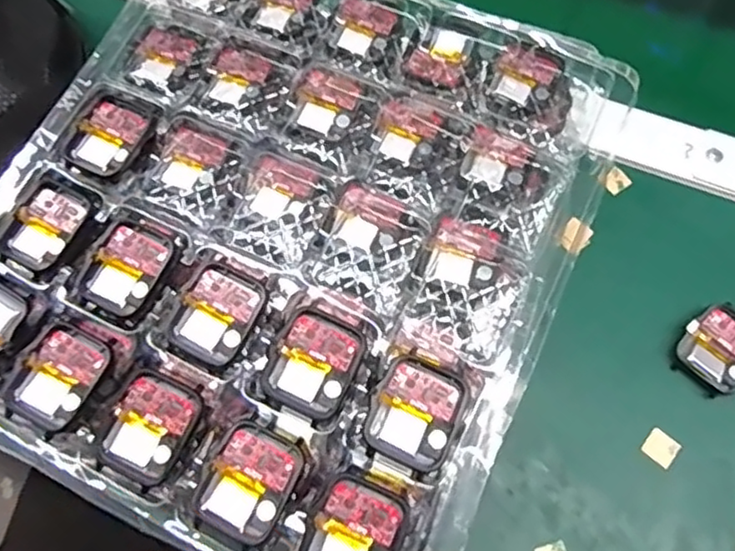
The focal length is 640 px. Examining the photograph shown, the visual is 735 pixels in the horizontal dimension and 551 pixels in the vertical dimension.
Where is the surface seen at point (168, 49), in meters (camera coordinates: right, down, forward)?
(-0.113, -0.129, 0.359)

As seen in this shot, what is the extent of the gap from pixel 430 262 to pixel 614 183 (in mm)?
162

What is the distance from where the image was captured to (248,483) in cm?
27.9

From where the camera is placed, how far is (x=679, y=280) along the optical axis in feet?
1.236

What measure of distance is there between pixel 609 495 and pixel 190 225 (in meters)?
0.253

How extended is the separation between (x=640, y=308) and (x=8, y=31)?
0.404m

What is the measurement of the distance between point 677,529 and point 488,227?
0.180 meters

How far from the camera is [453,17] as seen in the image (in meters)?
0.333

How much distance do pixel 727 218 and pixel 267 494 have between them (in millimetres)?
312

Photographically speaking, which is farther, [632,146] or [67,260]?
[632,146]

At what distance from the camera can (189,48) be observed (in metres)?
0.356

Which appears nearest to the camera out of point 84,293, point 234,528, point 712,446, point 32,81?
point 234,528

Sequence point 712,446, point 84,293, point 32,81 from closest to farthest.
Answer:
point 84,293, point 712,446, point 32,81

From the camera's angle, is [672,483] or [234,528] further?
[672,483]

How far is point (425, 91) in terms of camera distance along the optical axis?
335 millimetres

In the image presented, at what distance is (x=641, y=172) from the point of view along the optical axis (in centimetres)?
40.1

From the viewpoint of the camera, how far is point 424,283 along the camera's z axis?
12.02 inches

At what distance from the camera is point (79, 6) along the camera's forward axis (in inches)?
17.73

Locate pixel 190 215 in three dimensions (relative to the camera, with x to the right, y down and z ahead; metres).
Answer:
(-0.089, -0.031, 0.322)

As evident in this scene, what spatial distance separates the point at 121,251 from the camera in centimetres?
31.1

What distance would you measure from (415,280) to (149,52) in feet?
0.660

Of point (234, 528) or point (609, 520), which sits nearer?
point (234, 528)

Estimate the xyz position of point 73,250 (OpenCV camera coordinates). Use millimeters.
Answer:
(-143, -13, 315)
